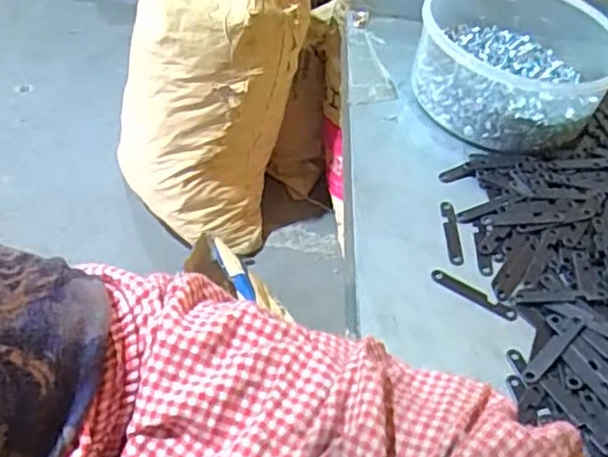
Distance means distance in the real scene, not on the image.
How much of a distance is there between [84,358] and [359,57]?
377mm

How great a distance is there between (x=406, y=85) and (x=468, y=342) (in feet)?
0.80

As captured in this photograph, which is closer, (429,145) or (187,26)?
(429,145)

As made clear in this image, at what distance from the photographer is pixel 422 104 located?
503 mm

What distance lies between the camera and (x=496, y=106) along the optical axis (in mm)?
466

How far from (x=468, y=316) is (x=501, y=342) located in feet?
0.08

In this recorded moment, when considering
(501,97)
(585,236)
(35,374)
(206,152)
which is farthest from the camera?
(206,152)

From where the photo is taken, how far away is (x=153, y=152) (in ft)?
4.32

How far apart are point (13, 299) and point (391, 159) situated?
0.967 feet

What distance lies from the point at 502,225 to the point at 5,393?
308 millimetres

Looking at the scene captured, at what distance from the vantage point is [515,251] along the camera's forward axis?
414 mm

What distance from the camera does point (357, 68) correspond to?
537mm

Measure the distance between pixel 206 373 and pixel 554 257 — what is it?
9.74 inches

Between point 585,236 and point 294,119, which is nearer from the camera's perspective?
point 585,236

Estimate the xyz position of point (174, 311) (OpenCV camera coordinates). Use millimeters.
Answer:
(-53, 34, 274)

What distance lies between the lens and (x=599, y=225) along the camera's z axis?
1.399 feet

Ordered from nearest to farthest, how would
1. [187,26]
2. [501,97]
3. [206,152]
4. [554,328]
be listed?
[554,328]
[501,97]
[187,26]
[206,152]

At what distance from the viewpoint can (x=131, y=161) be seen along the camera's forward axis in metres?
1.41

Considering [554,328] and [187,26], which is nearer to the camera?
[554,328]

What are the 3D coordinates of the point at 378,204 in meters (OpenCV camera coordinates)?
(0.049, -0.016, 0.433)

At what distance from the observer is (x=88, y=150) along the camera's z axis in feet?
5.34

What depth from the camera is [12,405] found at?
0.23 m

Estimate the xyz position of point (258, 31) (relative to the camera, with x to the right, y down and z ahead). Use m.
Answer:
(-0.083, -0.358, 1.176)
